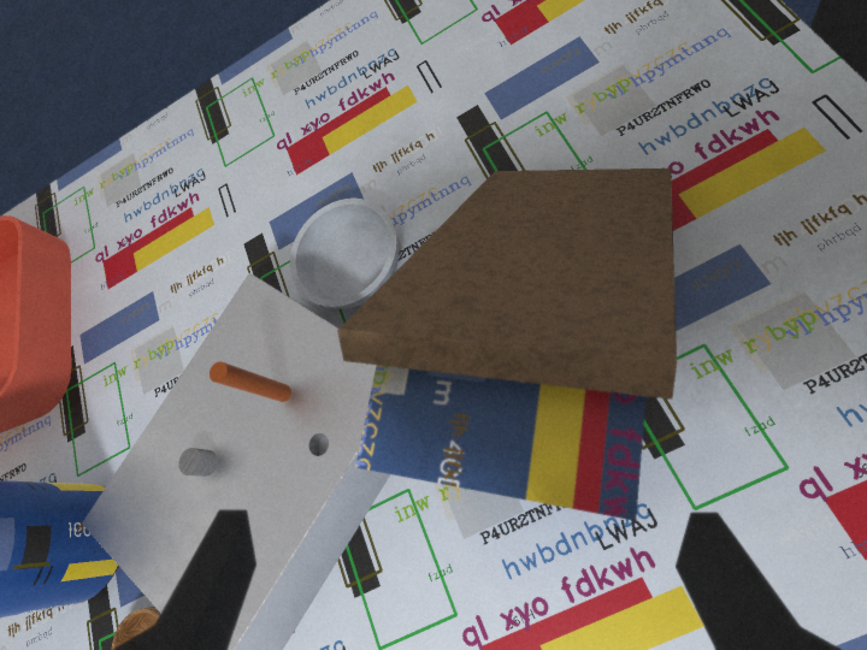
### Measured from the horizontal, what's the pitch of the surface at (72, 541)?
90°

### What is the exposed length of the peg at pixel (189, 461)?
1.3 centimetres

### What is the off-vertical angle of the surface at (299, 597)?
0°

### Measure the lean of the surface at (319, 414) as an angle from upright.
90°

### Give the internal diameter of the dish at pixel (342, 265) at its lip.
6.6 centimetres

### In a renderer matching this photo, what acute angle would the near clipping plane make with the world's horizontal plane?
25°

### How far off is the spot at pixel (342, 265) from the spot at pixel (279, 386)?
11.3 centimetres

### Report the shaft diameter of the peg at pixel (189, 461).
1.4 centimetres

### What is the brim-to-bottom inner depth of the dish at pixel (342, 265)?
1.5 centimetres

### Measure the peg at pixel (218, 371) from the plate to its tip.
5.2 centimetres

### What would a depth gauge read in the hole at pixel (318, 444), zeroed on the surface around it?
0.9 centimetres

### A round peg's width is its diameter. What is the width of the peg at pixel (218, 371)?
0.9 centimetres

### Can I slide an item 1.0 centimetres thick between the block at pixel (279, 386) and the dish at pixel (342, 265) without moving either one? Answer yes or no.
no

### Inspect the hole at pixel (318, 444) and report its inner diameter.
1.1 centimetres

